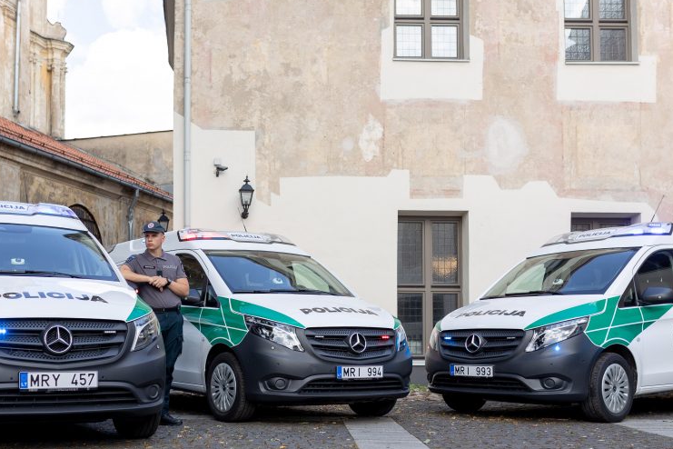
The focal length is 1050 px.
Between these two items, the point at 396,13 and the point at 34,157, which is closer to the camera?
the point at 396,13

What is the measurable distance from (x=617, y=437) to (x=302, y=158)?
971 cm

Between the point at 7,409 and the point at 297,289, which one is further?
the point at 297,289

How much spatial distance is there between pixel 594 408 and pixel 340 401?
2.53 meters

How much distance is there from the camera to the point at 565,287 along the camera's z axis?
1137 centimetres

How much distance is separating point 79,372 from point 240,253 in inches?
162

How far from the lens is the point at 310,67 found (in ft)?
59.7

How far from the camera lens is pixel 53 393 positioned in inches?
301

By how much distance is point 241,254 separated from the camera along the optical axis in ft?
38.2

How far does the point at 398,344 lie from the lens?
10.6 m

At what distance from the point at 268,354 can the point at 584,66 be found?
1056cm

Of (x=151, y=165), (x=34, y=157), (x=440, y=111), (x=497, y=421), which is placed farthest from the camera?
(x=151, y=165)

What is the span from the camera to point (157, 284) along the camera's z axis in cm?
1005

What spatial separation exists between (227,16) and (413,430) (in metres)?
10.3

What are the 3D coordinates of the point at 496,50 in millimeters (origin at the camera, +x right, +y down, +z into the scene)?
(2755, -3000, 18292)

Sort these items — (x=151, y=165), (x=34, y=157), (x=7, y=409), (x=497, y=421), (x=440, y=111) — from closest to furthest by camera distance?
1. (x=7, y=409)
2. (x=497, y=421)
3. (x=440, y=111)
4. (x=34, y=157)
5. (x=151, y=165)

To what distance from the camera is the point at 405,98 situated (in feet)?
59.4

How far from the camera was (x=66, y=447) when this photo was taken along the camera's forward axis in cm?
815

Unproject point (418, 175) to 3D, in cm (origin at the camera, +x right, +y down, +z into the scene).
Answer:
(139, -83, 1798)

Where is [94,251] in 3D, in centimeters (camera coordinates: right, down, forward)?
(-223, 25, 965)

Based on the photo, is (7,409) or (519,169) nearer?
(7,409)

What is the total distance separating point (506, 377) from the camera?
10571 mm

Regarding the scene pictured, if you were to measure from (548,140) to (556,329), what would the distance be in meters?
8.29
